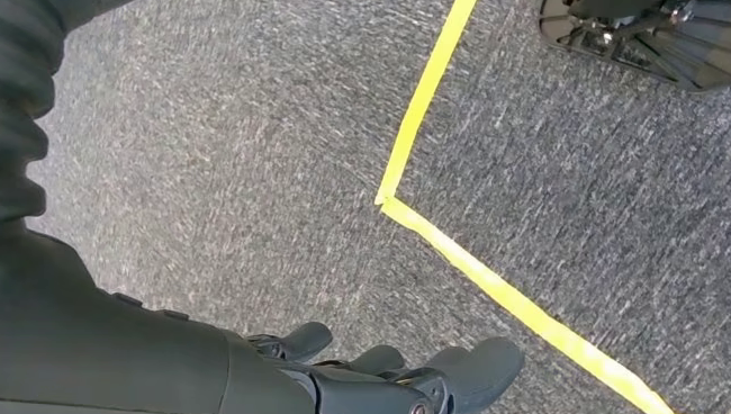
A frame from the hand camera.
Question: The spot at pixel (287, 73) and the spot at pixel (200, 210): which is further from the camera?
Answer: The spot at pixel (200, 210).

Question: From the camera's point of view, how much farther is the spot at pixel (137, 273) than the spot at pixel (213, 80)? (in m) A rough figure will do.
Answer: 0.26 metres.

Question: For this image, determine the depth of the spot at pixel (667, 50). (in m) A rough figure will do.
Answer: 0.64 metres.

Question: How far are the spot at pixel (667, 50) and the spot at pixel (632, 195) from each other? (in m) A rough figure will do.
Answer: 0.19 metres.

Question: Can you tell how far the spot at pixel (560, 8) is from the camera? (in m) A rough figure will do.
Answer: 0.74 metres.

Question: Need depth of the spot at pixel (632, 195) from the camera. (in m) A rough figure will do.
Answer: 0.68 metres.

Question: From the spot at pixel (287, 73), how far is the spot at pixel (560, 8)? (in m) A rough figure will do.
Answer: 0.60 metres.

